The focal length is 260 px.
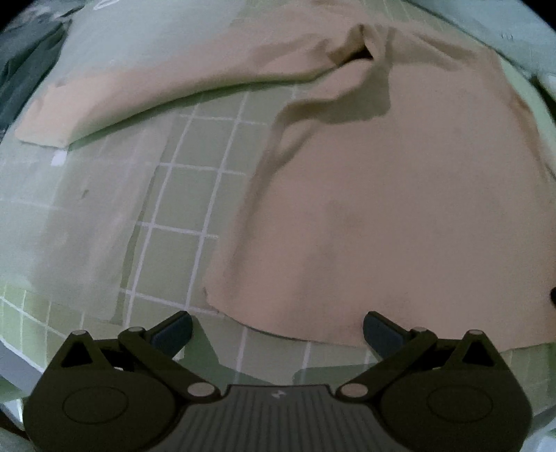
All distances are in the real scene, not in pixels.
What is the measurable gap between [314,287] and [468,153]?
0.657 feet

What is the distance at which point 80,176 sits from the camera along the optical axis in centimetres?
16.7

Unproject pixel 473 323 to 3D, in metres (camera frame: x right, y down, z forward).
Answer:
(0.150, 0.054, 0.152)

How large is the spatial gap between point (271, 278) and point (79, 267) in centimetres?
14.2

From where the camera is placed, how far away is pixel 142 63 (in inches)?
7.78

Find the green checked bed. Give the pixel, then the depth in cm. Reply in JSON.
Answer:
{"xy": [195, 195], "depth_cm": 16.6}

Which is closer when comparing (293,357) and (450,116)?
(293,357)

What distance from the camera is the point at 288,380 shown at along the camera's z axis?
142mm

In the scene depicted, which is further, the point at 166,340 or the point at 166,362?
the point at 166,340

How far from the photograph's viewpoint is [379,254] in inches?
6.30

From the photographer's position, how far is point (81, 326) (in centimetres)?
14.2

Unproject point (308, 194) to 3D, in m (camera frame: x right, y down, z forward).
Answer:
(0.021, -0.038, 0.168)

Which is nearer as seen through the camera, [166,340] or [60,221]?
[166,340]

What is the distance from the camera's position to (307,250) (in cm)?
15.8

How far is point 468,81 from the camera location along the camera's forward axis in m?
0.216

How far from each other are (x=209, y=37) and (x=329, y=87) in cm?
15.6

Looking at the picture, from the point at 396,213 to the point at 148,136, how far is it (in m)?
0.198

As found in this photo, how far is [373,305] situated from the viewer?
5.97 inches
